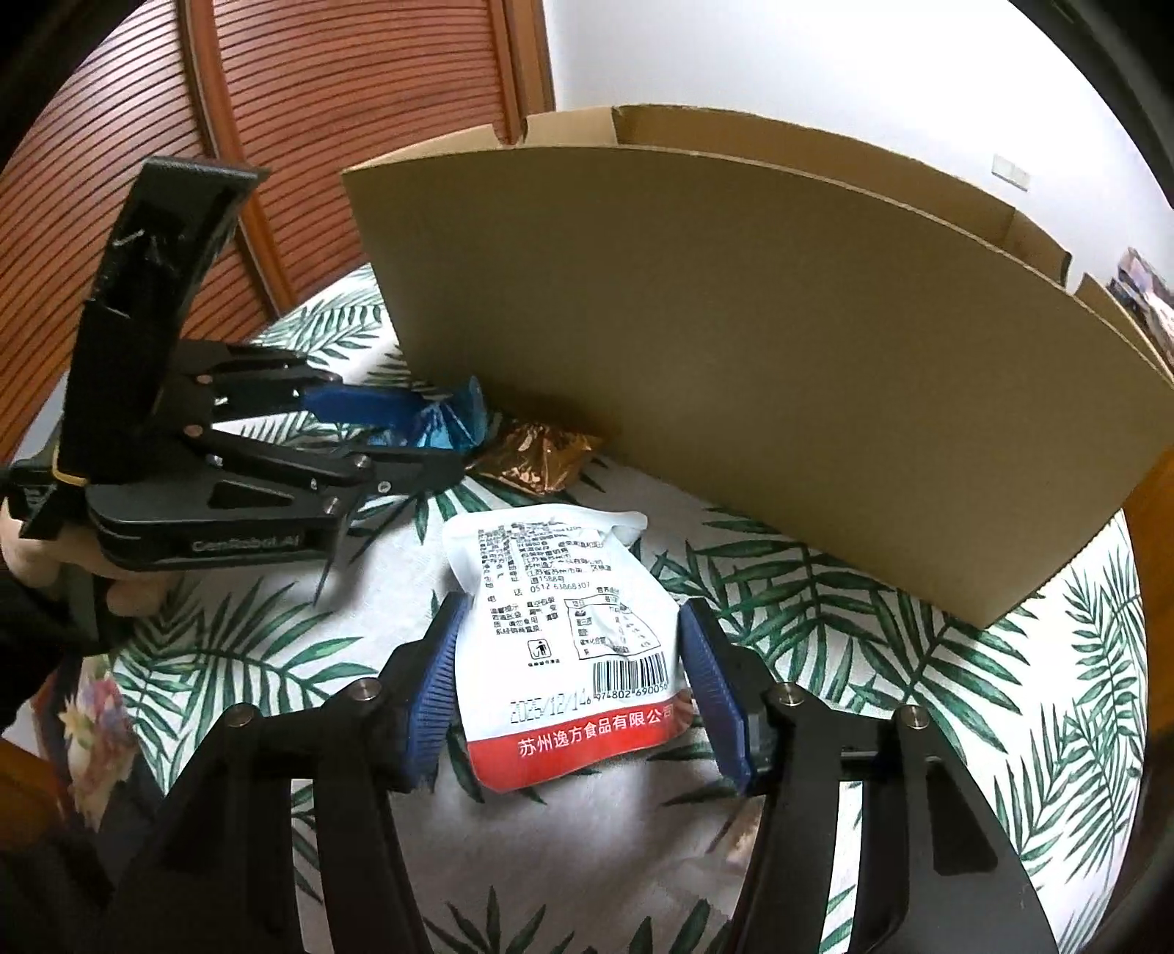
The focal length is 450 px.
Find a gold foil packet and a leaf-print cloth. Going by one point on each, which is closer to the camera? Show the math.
Gold foil packet: at (532, 459), depth ≈ 16.7 cm
Leaf-print cloth: at (254, 650), depth ≈ 13.9 cm
Comparison: 13.9 < 16.7
Answer: leaf-print cloth
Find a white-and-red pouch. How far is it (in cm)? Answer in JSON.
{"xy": [569, 677], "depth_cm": 9.5}
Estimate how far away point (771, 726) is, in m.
0.067
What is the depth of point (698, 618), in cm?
10.1
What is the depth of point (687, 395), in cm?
13.4
